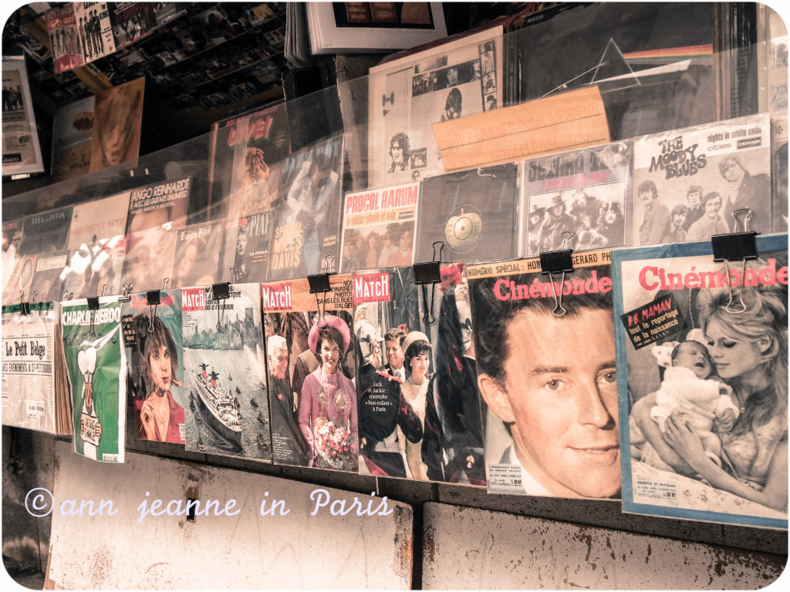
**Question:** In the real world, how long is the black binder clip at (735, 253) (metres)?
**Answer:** 0.13 meters

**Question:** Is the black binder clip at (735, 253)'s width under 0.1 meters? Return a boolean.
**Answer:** true

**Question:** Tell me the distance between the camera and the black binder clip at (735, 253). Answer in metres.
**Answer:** 1.25 meters

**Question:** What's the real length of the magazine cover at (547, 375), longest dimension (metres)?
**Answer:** 0.32 meters

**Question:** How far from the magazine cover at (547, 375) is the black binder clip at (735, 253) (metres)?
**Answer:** 0.30 meters

